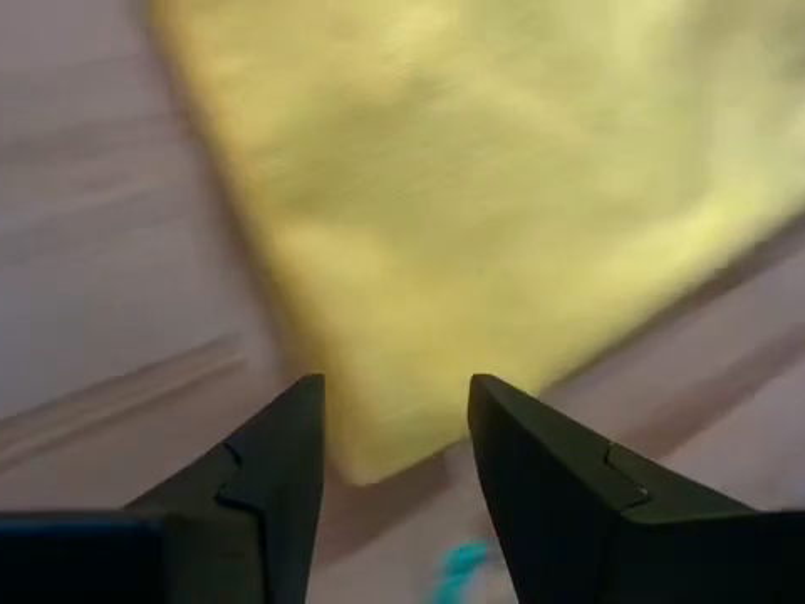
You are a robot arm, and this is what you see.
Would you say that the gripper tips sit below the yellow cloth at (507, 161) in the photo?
Yes.
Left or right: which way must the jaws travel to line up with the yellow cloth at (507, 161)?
Right.
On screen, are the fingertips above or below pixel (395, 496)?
Above.
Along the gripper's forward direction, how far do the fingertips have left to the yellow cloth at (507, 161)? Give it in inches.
3 inches.
